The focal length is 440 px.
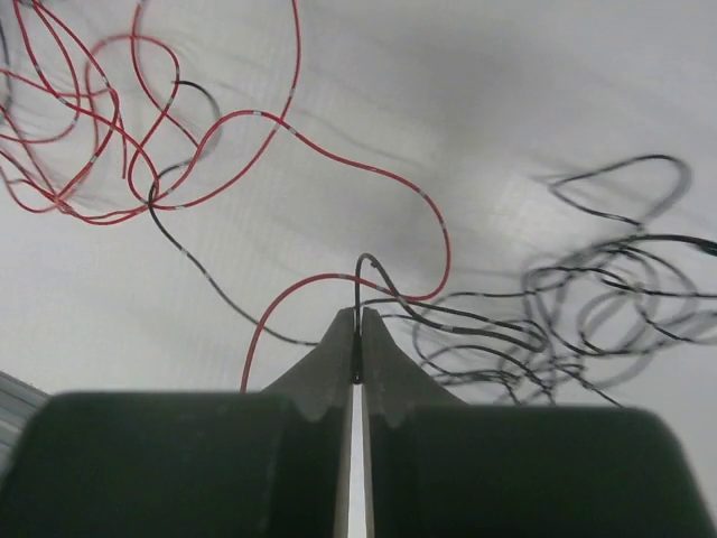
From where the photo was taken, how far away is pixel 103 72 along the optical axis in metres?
0.206

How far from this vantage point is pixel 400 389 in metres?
0.082

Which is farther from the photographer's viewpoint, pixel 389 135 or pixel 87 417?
pixel 389 135

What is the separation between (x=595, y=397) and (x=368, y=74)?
0.182 metres

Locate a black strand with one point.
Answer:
[384,276]

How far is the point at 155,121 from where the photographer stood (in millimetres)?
209

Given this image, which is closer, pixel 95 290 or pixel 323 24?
pixel 323 24

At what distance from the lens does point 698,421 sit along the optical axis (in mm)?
201

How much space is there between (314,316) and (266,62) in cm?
12.0

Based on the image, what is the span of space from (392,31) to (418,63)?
0.054 ft

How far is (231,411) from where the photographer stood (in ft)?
0.111

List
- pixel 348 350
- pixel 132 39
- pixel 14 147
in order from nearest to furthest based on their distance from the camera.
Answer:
pixel 348 350
pixel 132 39
pixel 14 147

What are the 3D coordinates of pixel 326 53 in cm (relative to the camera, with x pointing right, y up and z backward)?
(-1.4, 9.5, -18.7)

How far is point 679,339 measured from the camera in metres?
0.193

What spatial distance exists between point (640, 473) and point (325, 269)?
0.188 meters

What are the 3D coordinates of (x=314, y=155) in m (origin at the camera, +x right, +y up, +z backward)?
(-0.021, 0.055, -0.200)

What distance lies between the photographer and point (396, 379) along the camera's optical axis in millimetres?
88

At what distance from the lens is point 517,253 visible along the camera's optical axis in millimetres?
196
